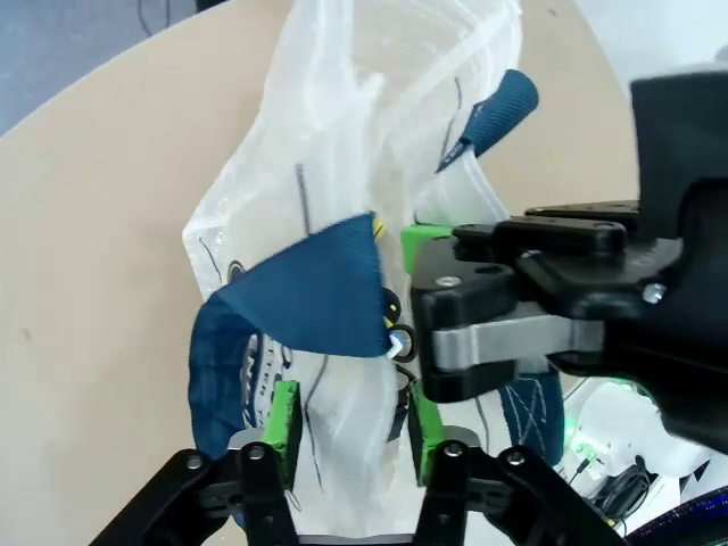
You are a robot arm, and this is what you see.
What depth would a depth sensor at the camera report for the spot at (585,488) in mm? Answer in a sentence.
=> The depth is 723 millimetres.
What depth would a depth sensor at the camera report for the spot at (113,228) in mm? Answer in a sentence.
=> The depth is 324 millimetres.
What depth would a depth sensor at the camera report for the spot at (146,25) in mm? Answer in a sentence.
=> The depth is 1010 millimetres.
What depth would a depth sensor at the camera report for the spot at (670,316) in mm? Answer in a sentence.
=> The depth is 65 millimetres.
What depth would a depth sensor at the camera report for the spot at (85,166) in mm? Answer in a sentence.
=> The depth is 309 millimetres.
